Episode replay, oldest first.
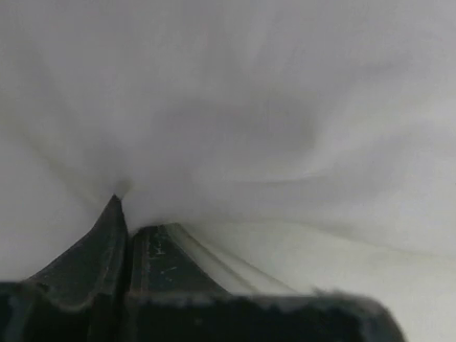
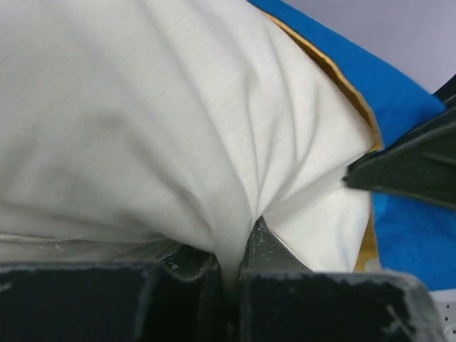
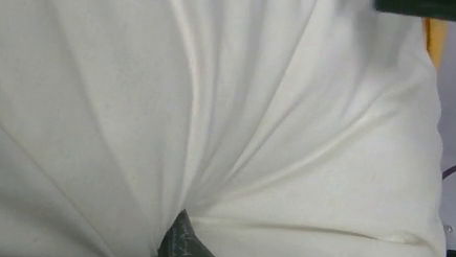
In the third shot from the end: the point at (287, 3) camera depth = 0.183 metres.
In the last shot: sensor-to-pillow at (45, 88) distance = 0.108 metres.
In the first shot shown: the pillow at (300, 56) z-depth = 0.186 metres.
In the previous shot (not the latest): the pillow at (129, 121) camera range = 0.100 metres.
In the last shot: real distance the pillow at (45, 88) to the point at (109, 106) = 0.016 metres.
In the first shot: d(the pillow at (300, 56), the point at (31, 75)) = 0.109 metres.
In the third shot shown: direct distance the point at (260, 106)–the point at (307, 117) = 0.020 metres.
